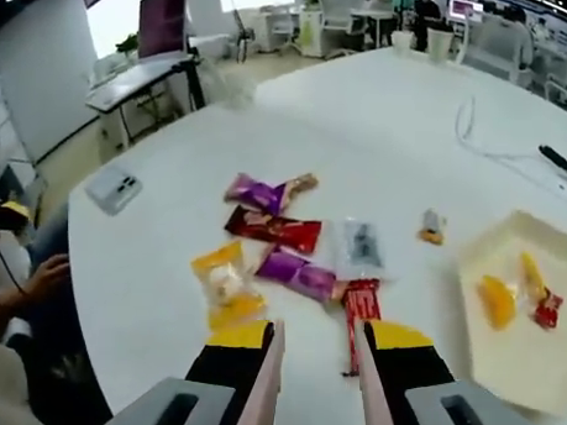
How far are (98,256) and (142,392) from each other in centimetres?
19.2

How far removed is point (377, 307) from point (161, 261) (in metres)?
0.222

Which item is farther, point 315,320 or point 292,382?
point 315,320

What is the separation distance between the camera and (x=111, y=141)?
7.821ft

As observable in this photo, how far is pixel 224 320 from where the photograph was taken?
203 mm

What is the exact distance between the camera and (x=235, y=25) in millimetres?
3744

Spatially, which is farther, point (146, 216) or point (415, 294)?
point (146, 216)

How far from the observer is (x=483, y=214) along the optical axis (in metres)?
0.236

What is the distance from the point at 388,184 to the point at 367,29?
3.756 m

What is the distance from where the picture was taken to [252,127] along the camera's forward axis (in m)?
0.435

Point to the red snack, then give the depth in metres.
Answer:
(355, 309), 0.187 metres

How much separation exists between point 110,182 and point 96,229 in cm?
9.4

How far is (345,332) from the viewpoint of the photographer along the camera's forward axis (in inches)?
7.38

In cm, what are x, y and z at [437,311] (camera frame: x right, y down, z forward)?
(12.6, 8.6, 18.0)

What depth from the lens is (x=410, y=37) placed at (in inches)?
26.37

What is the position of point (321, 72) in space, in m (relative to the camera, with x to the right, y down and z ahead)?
(0.092, -0.370, 0.615)

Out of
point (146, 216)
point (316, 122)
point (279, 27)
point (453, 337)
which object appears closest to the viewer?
point (453, 337)

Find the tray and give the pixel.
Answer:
[562,358]

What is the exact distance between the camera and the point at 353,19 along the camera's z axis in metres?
2.628
